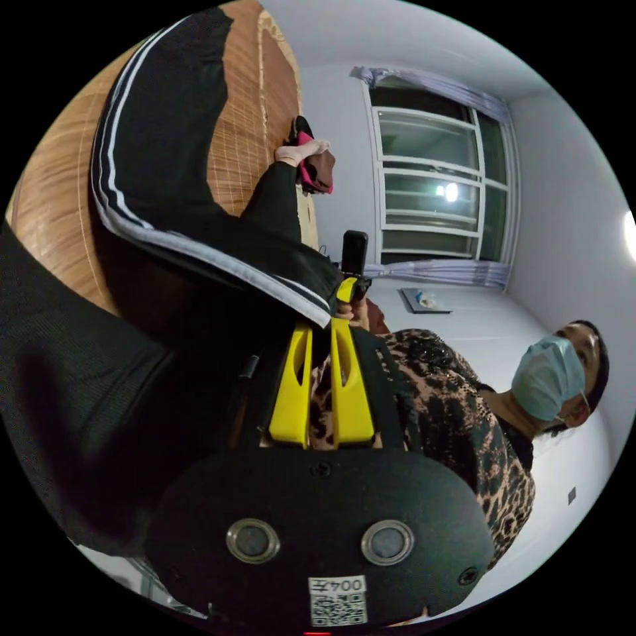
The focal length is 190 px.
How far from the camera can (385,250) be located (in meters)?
2.29

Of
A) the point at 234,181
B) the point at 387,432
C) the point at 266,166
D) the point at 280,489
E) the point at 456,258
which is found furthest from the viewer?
the point at 456,258

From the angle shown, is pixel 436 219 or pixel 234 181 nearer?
pixel 234 181

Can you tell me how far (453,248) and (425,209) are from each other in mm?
700

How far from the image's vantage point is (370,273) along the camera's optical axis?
220.1 cm

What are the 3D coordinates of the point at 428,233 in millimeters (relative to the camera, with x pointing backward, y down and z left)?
(-2062, -1204, -1431)

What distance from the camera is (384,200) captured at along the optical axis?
6.033 feet

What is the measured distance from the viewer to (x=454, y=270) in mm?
2045

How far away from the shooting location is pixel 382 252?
2304 mm

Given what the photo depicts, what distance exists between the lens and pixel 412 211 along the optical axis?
194.1cm

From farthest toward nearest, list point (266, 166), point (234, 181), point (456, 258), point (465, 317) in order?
point (456, 258), point (465, 317), point (266, 166), point (234, 181)

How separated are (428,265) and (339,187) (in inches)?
56.45

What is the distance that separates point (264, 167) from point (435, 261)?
2.25 m

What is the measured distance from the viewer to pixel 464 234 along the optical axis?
192.8cm

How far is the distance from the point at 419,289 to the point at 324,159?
1.95m

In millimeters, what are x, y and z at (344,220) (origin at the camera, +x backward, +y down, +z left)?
(-2002, -1223, -291)

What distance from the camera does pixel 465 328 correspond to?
5.140 ft

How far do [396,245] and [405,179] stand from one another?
0.87m

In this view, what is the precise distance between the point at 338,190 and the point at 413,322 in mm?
1661

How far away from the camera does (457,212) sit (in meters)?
1.83

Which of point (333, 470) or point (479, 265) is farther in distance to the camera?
point (479, 265)

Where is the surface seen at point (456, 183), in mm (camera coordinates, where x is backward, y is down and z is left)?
(-1601, -1817, -1766)

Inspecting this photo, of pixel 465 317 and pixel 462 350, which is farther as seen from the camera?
pixel 465 317
